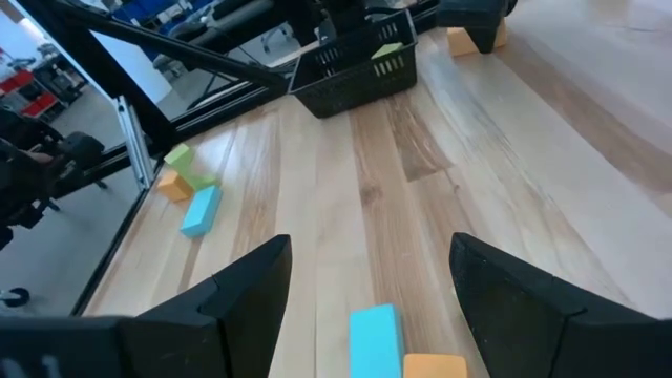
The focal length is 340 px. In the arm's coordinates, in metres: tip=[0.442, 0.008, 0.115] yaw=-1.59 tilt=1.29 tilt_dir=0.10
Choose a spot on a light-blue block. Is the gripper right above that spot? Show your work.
Light-blue block: pixel (374, 336)
Where the gripper would land: (435, 362)
Offset right in the picture ≈ -0.033 m
Offset up in the picture ≈ 0.026 m
Picture right, in the arm's axes = (cos(yaw), sin(yaw)) = (cos(-1.59), sin(-1.59)) = (-0.019, -1.000)
Picture up, in the arm's axes = (-sin(yaw), cos(yaw)) = (1.000, -0.019)
Move = offset right × picture right + offset up × picture up = -0.033 × (-0.019, -1.000) + 0.026 × (1.000, -0.019) = (0.027, 0.033) m
Target = tip + move = (0.442, 0.008) + (0.027, 0.033) = (0.469, 0.041) m
Distance to move = √(0.027² + 0.033²) = 0.043 m
Lined up (within 0.02 m)? 0.043 ≥ 0.02, so no
